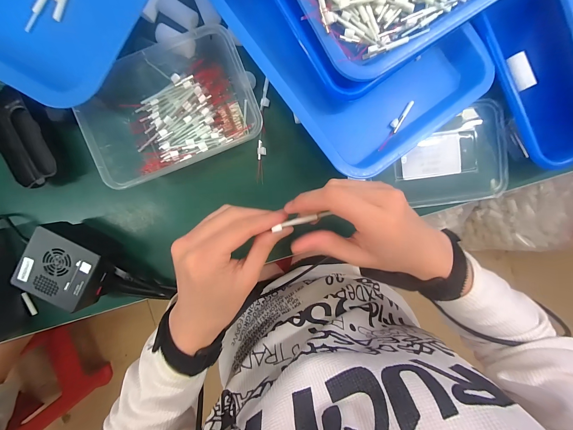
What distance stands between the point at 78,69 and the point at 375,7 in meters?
0.29

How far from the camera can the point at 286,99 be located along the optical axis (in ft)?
0.86

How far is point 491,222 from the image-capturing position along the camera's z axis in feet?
2.68

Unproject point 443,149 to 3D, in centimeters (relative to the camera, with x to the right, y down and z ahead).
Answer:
(18.7, -7.8, 30.4)

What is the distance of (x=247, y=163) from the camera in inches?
12.76

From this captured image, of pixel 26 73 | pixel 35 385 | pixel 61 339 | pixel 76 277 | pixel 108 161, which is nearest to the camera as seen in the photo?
pixel 26 73

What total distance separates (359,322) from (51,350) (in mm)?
1179

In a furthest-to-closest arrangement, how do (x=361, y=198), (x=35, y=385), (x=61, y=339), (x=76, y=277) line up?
(x=35, y=385), (x=61, y=339), (x=76, y=277), (x=361, y=198)

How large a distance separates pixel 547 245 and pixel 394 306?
756mm

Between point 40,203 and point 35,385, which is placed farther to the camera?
point 35,385

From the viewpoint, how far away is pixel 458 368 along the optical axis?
241 millimetres

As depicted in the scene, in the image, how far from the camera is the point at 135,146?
0.31 m

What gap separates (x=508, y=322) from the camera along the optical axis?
0.823ft

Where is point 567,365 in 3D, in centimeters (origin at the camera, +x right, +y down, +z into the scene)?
(24.7, 13.3, 22.4)

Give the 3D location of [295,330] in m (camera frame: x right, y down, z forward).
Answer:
(0.012, 0.155, 0.342)

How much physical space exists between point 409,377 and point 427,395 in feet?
0.06

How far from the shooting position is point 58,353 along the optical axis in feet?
3.05

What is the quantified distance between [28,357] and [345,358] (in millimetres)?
1487

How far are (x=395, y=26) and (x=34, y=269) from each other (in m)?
0.45

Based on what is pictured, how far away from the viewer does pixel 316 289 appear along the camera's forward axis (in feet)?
1.39

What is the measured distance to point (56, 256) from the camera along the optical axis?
271 millimetres

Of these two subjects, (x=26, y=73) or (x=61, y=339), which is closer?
(x=26, y=73)

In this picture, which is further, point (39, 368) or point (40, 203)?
point (39, 368)
